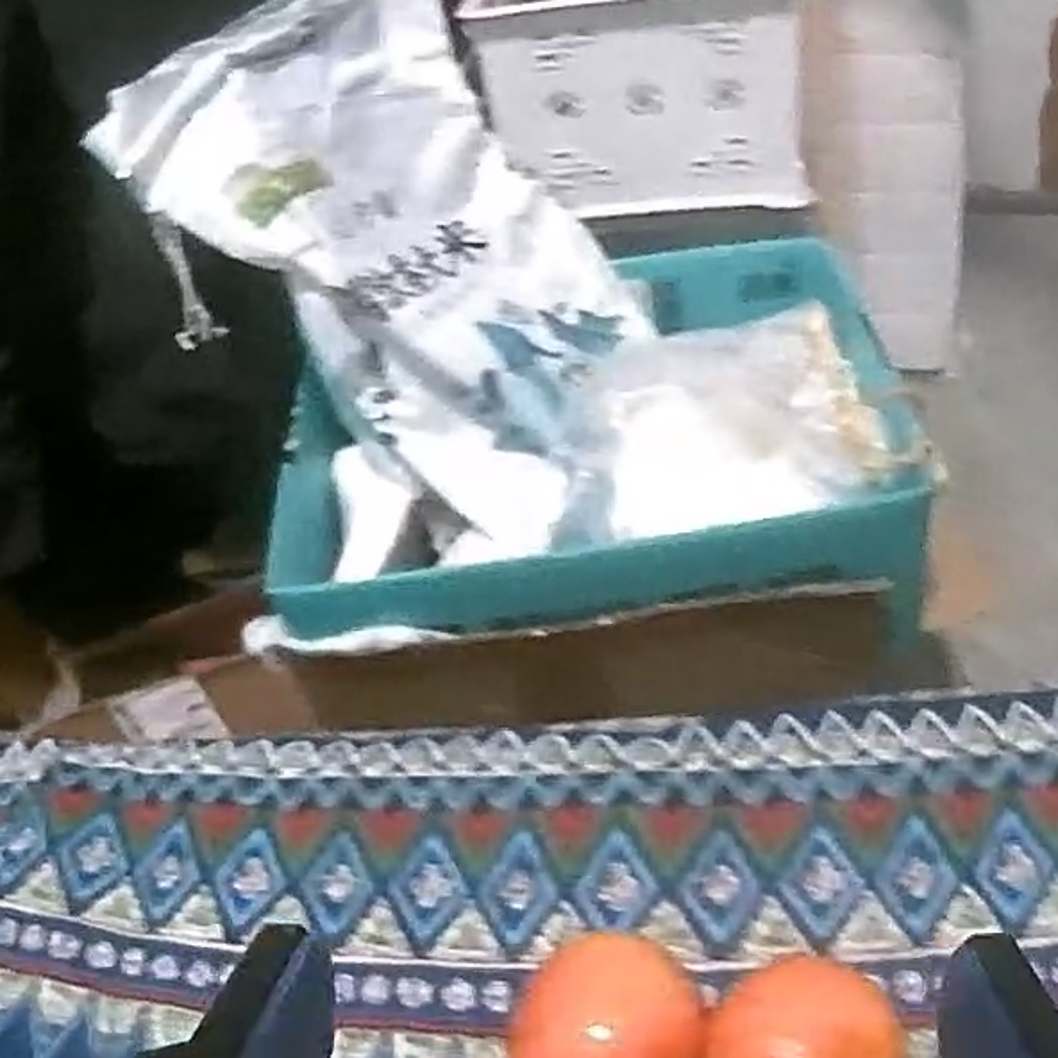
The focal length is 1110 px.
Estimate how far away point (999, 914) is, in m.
0.372
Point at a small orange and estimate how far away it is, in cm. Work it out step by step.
Pixel: (612, 1021)
Opposite edges: (508, 1037), (703, 1037)
Apparent size = 703 − 508 = 195 px
Actual size ≈ 5.9 cm
Depth = focal length × actual size ÷ apparent size = 1110 × 5.9 ÷ 195 = 33.6 cm
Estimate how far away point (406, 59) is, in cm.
56.3
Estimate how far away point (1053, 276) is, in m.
1.363
